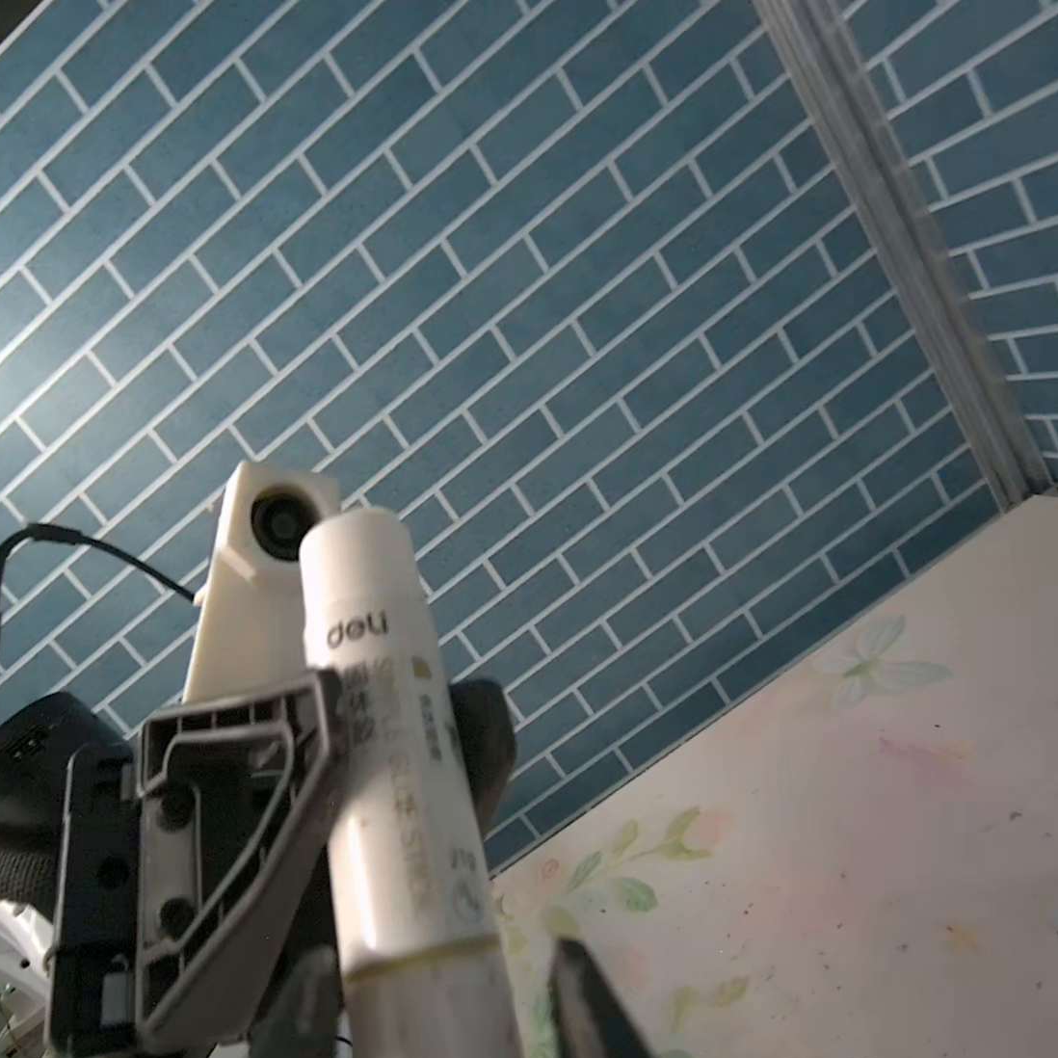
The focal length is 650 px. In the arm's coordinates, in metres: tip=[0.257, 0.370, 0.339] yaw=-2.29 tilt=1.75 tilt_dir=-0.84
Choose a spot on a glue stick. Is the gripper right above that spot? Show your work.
Glue stick: pixel (377, 700)
Going straight down, the gripper lands at: (431, 979)
Gap right in the picture ≈ 0.009 m (measured parallel to the ground, though from here the point appears left of the landing spot)
Gap up in the picture ≈ 0.024 m
Picture right, in the arm's axes = (cos(yaw), sin(yaw)) = (cos(-2.29), sin(-2.29)) = (-0.659, -0.752)
Picture up, in the arm's axes = (-sin(yaw), cos(yaw)) = (0.752, -0.659)
Move = gap right × picture right + gap up × picture up = 0.009 × (-0.659, -0.752) + 0.024 × (0.752, -0.659) = (0.012, -0.023) m
Target = tip + move = (0.257, 0.370) + (0.012, -0.023) = (0.269, 0.347) m
Length of the move = √(0.012² + (-0.023)²) = 0.026 m
Lined up (within 0.02 m)? 0.026 ≥ 0.02, so no
